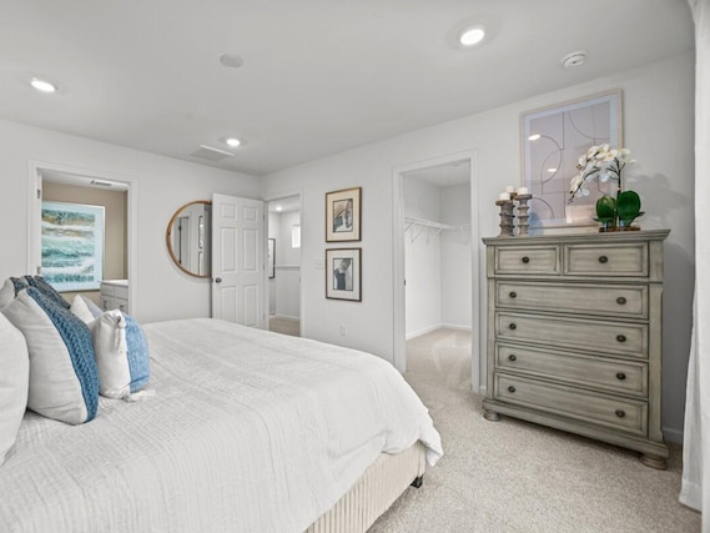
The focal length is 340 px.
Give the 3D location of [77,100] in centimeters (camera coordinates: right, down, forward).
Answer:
(-221, -133, 257)

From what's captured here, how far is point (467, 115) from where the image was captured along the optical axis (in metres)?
3.11

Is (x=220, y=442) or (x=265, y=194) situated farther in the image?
(x=265, y=194)

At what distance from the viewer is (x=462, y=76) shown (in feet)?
8.07

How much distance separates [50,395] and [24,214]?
3061 millimetres

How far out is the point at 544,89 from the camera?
2.68 metres

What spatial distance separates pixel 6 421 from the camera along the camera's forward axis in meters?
0.80

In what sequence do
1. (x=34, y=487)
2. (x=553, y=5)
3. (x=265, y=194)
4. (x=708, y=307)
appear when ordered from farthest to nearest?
(x=265, y=194)
(x=553, y=5)
(x=708, y=307)
(x=34, y=487)

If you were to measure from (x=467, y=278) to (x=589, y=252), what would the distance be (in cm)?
377

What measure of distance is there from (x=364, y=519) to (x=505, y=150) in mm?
2830

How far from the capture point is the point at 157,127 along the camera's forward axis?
315 centimetres

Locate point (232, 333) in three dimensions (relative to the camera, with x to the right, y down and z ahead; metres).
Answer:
(-0.84, 0.46, 2.27)

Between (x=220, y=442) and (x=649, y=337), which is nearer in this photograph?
(x=220, y=442)

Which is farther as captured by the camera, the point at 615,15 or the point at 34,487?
the point at 615,15

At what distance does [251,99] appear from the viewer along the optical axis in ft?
8.79

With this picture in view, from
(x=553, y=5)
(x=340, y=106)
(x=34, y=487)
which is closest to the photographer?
(x=34, y=487)

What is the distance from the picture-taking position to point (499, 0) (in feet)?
5.74

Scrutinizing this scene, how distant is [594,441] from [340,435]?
1.98m

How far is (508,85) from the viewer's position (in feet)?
8.51

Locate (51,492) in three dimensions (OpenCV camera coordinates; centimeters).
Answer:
(-68, 51, 72)

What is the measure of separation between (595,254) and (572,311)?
389 millimetres

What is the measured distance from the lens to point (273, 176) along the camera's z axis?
485 cm

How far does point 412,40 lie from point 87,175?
3400 millimetres
